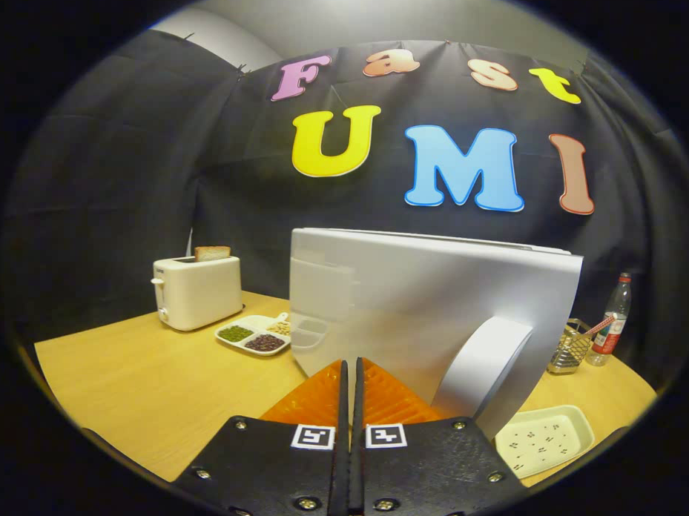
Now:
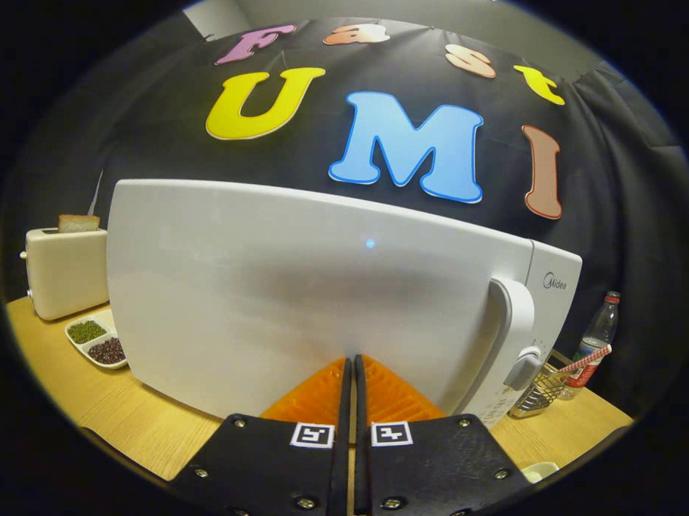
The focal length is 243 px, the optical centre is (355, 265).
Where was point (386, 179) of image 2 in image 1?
[449, 200]
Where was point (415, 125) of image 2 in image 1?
[464, 152]
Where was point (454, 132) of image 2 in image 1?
[495, 153]
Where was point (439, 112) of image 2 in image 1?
[480, 136]
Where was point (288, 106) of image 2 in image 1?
[361, 145]
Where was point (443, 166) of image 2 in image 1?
[490, 184]
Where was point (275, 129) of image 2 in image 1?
[358, 166]
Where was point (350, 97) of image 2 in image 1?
[408, 132]
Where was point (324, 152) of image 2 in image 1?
[398, 182]
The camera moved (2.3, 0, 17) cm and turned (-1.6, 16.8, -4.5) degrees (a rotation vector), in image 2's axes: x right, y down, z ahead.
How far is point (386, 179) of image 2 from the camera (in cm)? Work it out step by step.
In image 1: (449, 200)
Lens distortion: too large to triangulate
Depth by eye ≈ 47.3 cm
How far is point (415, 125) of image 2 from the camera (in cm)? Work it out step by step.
In image 1: (464, 152)
Lens distortion: too large to triangulate
Depth by eye ≈ 45.7 cm
